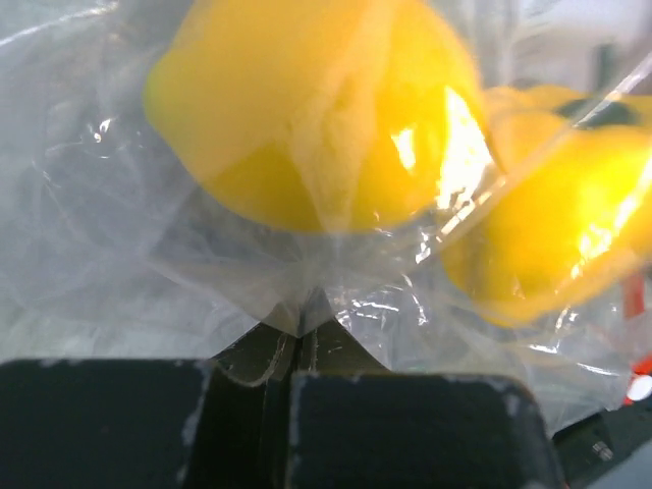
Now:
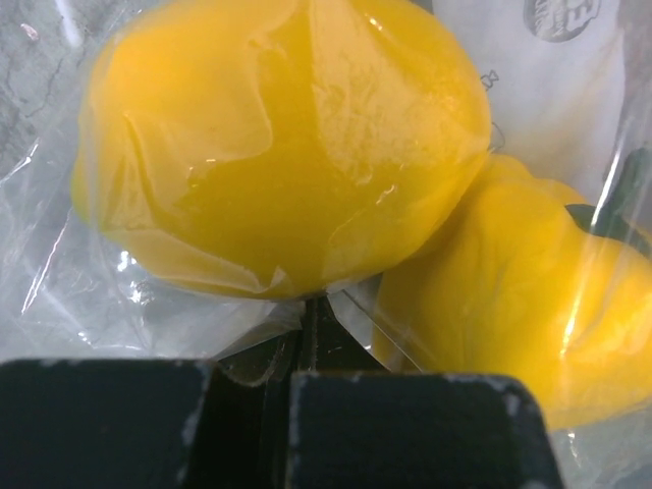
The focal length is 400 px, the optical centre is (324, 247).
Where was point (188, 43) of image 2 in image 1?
out of view
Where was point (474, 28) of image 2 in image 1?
out of view
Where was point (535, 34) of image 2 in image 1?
out of view
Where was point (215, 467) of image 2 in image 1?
on the gripper
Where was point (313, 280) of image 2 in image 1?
moved
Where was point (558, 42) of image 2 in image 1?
out of view
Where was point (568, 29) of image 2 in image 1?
out of view
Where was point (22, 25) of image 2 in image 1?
out of view
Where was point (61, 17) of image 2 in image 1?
out of view
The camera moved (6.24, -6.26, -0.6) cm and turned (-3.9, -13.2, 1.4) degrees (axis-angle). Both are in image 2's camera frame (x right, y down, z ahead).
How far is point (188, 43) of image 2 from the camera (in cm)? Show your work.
Match in image 1: out of view, so can't triangulate
Estimated depth ≈ 7.5 cm
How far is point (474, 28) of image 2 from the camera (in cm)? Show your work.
Match in image 1: out of view, so can't triangulate
Estimated depth ≈ 11.3 cm
